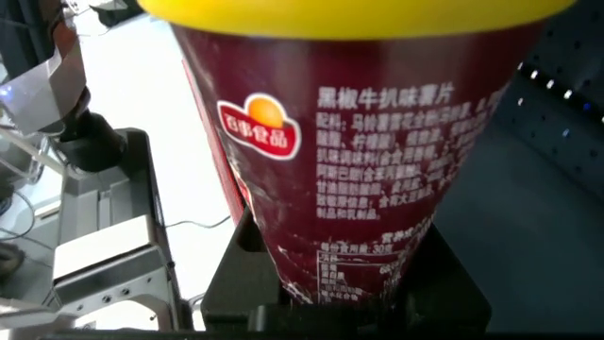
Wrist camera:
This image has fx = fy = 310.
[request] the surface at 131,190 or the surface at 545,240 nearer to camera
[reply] The surface at 545,240.
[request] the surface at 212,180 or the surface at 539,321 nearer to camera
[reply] The surface at 539,321.
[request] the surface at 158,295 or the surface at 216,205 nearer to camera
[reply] The surface at 158,295.
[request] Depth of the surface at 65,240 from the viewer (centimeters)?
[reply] 45.0 cm.
